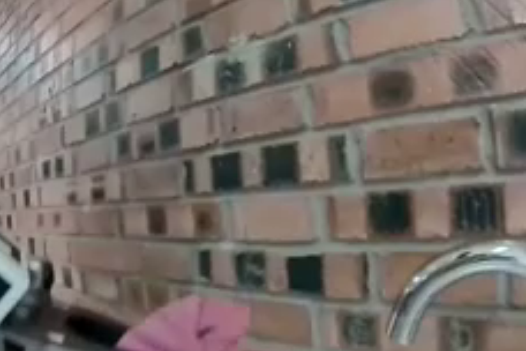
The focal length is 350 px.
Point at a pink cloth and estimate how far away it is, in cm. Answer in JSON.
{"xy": [192, 329], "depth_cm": 22.9}
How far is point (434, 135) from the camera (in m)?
0.29
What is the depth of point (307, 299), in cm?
37.5
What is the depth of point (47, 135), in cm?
71.3
